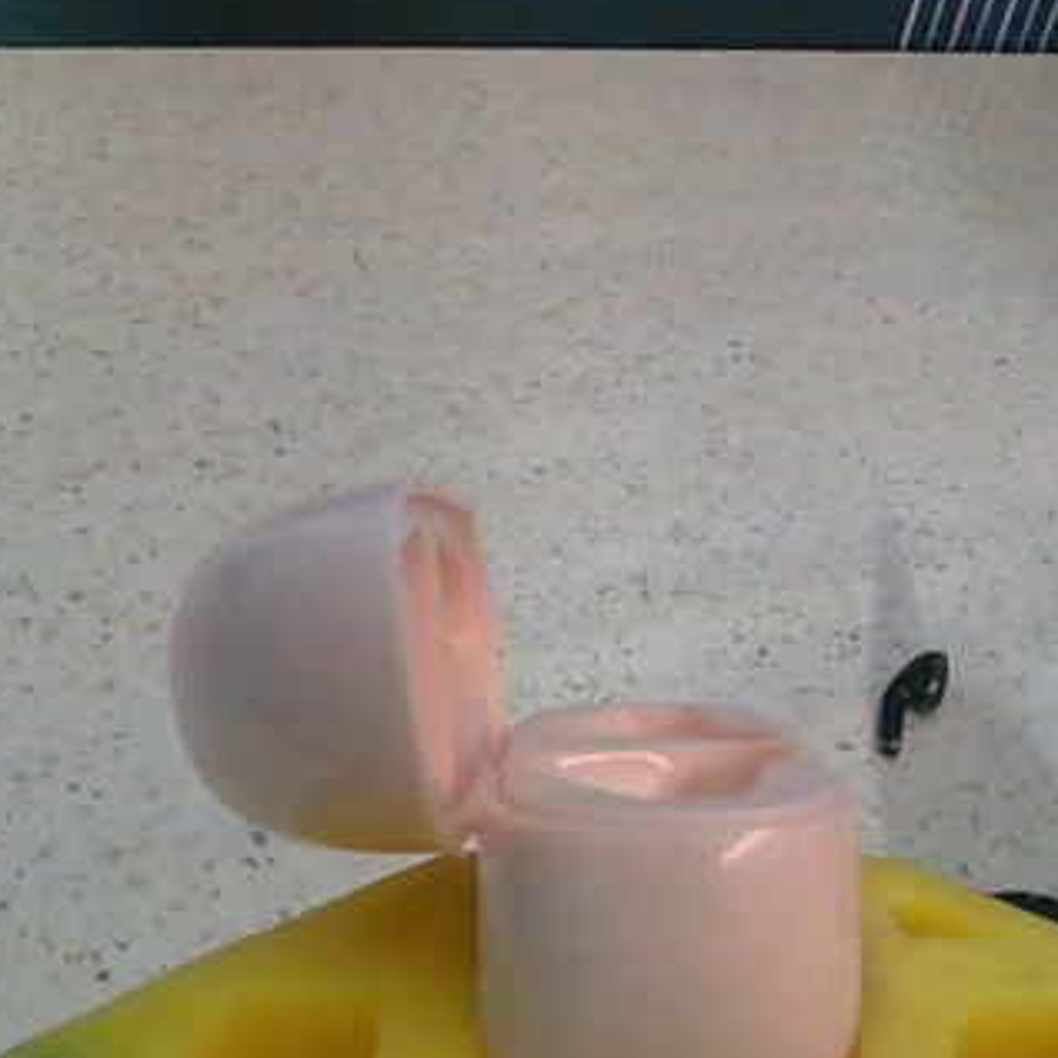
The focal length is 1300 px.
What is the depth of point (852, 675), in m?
0.354
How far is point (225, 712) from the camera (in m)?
0.070
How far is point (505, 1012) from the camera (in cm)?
6.2
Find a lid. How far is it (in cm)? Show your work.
Location: (338, 699)
Endpoints: (319, 502), (354, 847)
Span in the image = sqrt((354 - 319)^2 + (847 - 502)^2) = 347 px
Actual span: about 2.0 cm
Depth = focal length * actual span / span in the image = 1300 * 2.0 / 347 = 7.5 cm
